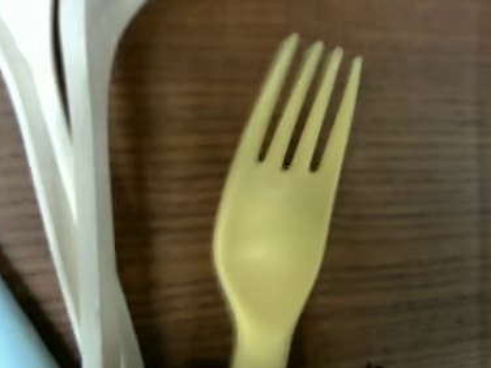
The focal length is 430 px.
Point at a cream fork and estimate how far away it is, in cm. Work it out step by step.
Location: (277, 200)
Endpoints: (213, 243), (319, 266)
Span in the image = √((319 - 213)² + (266 - 243)²) = 108 px
Actual span ≈ 2.4 cm
Distance = focal length × actual span / span in the image = 430 × 2.4 / 108 = 9.6 cm
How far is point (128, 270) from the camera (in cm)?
9.1
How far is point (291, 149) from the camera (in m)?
0.09
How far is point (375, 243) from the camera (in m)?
0.10
